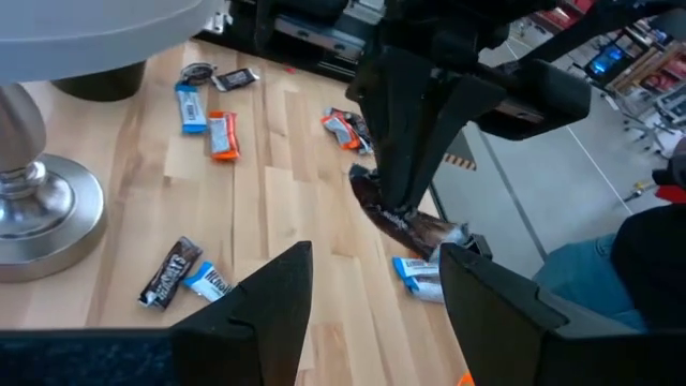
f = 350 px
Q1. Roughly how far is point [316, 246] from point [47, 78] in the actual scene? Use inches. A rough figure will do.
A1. Roughly 15 in.

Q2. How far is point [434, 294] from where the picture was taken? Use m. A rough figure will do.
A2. Close to 0.50 m.

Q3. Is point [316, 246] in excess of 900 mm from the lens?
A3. no

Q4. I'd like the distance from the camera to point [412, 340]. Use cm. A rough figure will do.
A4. 45 cm.

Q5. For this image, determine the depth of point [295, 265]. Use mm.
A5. The camera is 86 mm from point [295, 265].

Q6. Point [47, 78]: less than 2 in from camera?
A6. no

